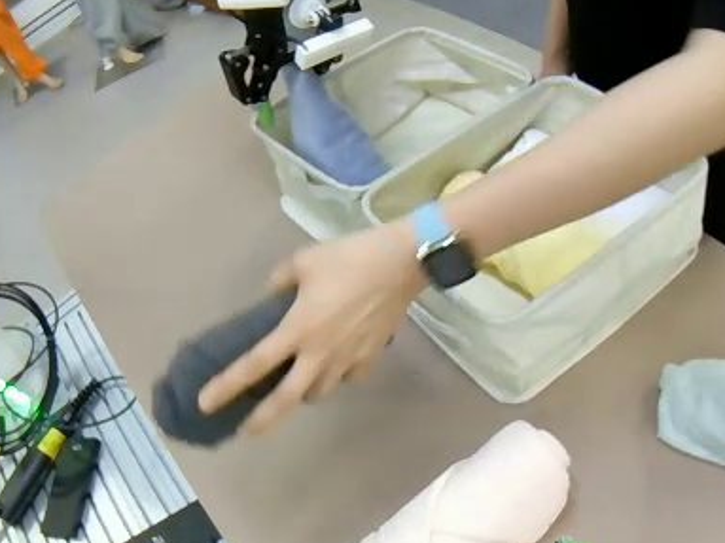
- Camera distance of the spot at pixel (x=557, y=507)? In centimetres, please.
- 52.4 centimetres, roughly.
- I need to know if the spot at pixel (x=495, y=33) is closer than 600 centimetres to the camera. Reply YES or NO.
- YES
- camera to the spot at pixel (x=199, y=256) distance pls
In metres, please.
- Estimated at 0.882 metres.
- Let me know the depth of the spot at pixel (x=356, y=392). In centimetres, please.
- 68.9 centimetres.
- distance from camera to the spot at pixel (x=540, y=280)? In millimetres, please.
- Depth: 632 millimetres.
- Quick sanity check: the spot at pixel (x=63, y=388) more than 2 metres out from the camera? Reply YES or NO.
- NO
